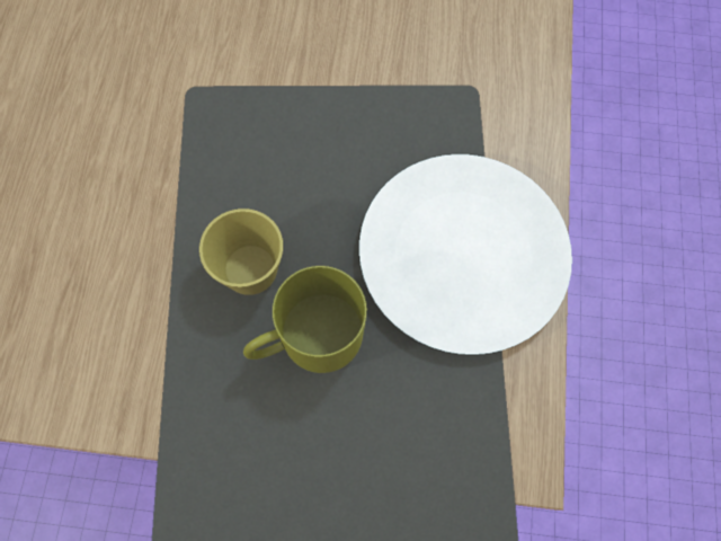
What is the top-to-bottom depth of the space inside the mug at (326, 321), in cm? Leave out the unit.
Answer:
9
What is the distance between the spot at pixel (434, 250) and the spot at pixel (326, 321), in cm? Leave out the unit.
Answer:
16
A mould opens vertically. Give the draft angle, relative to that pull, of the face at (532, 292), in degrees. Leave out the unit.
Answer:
68
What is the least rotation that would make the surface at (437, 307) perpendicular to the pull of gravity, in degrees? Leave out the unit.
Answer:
1
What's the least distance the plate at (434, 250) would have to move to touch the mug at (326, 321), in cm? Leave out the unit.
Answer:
2
